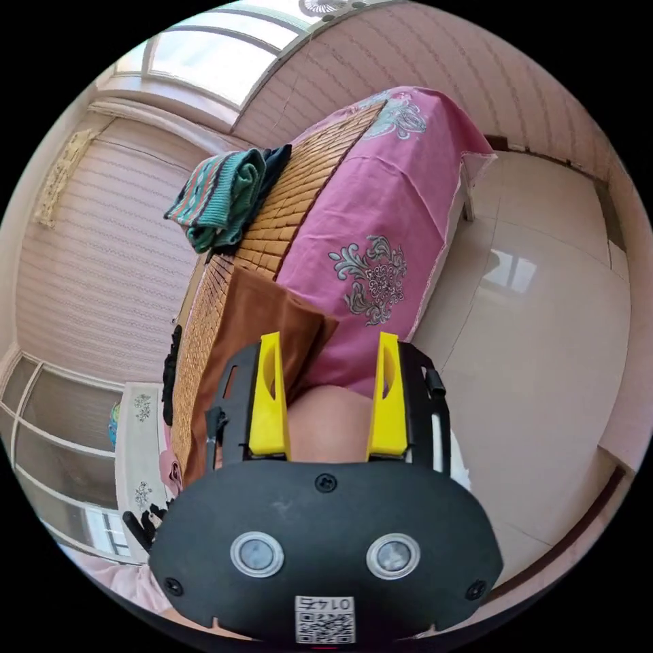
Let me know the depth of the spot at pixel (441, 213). It's 25.5 cm away.
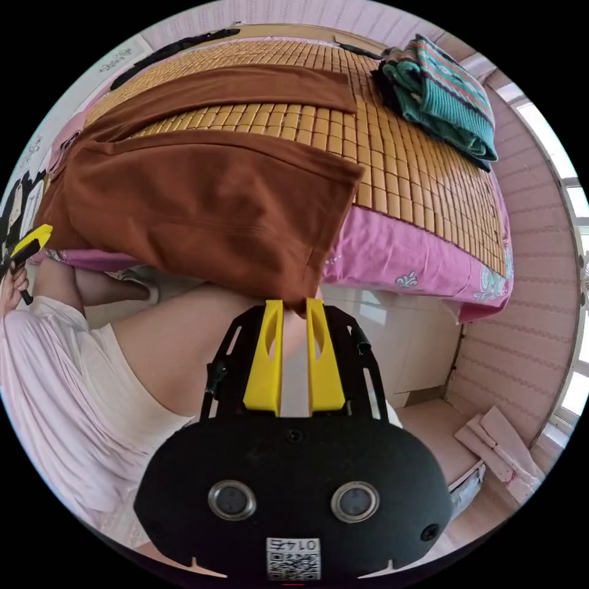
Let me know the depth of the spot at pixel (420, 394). It's 84.5 cm away.
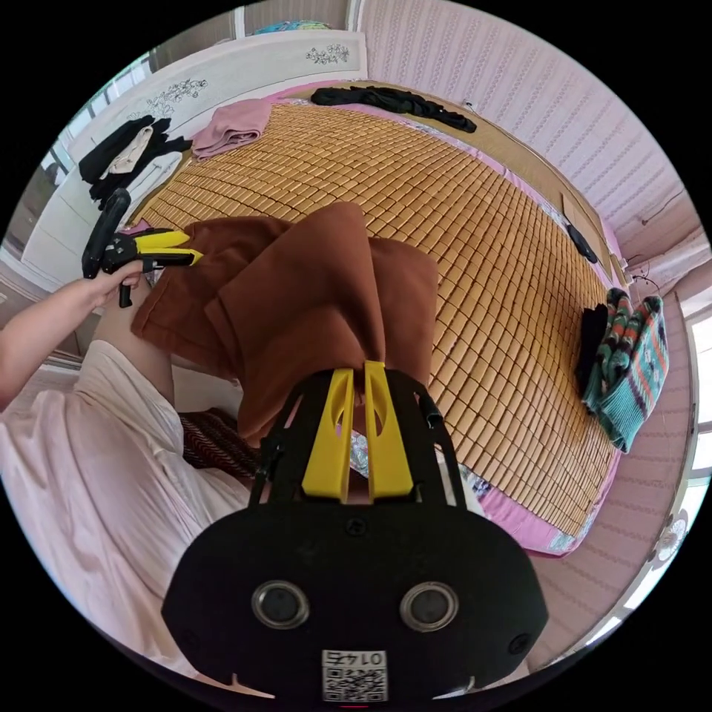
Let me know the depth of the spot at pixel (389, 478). It's 6.2 cm away.
